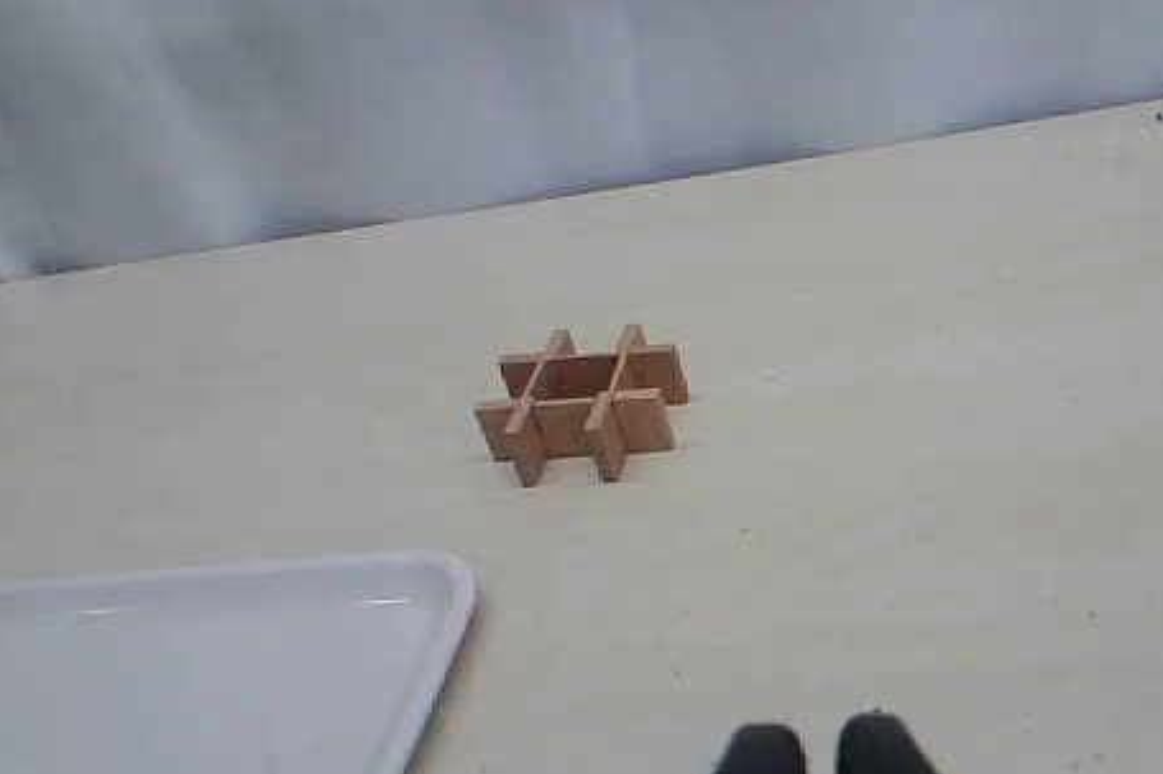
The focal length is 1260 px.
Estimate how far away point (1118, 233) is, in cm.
55.1
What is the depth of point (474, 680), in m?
0.401
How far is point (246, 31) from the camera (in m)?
0.658
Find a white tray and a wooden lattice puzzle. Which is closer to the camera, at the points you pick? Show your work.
White tray: pixel (185, 747), depth: about 40.0 cm
Wooden lattice puzzle: pixel (599, 404), depth: about 47.0 cm
Comparison: 40.0 < 47.0
Closer: white tray
